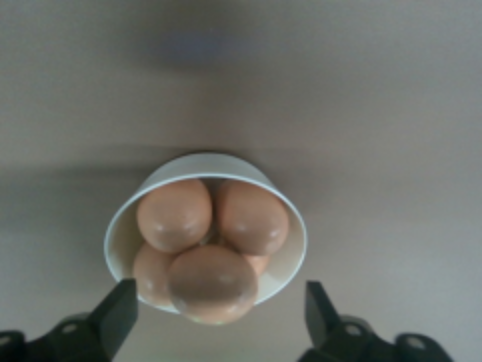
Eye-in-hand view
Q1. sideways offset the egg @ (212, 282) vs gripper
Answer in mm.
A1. 5 to the left

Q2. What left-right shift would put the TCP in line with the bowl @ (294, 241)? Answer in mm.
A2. 44 to the right

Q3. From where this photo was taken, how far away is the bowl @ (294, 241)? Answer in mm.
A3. 187

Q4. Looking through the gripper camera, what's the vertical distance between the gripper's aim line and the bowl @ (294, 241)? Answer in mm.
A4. 19 up

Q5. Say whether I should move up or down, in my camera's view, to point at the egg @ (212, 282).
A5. up

